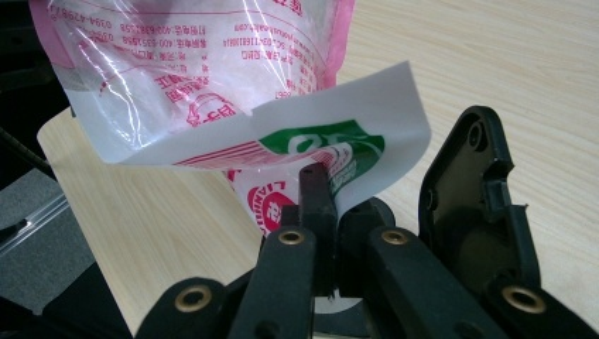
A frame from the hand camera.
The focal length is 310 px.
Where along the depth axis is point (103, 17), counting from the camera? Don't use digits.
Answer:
one hundred twenty-nine millimetres
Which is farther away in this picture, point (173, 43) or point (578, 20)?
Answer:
point (578, 20)
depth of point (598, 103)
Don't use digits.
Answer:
two hundred sixty-eight millimetres
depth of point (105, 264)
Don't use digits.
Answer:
two hundred eighty-five millimetres
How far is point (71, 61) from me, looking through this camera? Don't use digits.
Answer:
one hundred thirty-two millimetres
